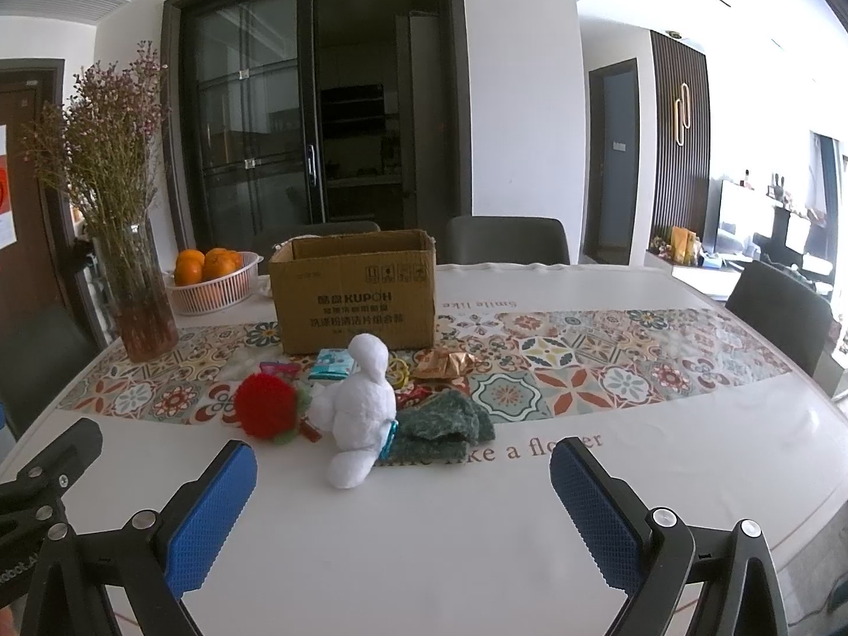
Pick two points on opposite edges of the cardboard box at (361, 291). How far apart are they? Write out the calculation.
Physical size ≈ 22.7 cm
Endpoints: (273, 296), (434, 288)
Size in pixels = √((434 − 273)² + (296 − 288)²) = 161 px
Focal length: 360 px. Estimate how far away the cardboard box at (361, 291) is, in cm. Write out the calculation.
Depth = focal length × physical size / size in pixels = 360 × 22.7 / 161 = 50.8 cm
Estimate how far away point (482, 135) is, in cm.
145.2
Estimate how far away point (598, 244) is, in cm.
348.4
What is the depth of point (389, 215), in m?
3.41
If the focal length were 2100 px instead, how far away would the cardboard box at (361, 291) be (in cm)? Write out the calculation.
Depth = focal length × physical size / size in pixels = 2100 × 22.7 / 161 = 296.1 cm
